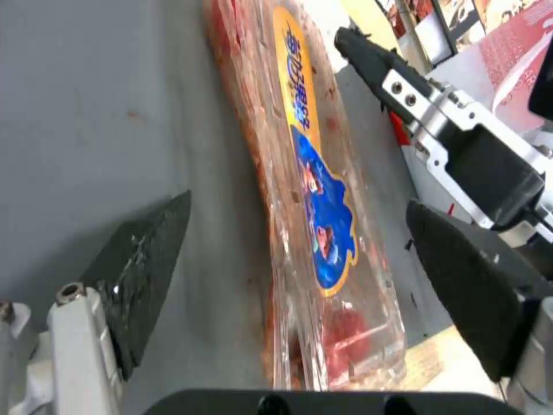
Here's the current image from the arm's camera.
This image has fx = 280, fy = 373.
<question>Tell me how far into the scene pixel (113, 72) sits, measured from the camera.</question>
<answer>approx. 0.127 m</answer>
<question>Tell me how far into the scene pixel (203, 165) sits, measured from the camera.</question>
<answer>approx. 0.147 m</answer>
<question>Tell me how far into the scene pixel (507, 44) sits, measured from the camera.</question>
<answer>approx. 0.333 m</answer>
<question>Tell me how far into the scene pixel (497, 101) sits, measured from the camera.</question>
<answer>approx. 0.288 m</answer>
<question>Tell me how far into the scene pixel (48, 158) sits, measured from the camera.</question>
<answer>approx. 0.099 m</answer>
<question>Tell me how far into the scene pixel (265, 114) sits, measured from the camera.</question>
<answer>approx. 0.134 m</answer>
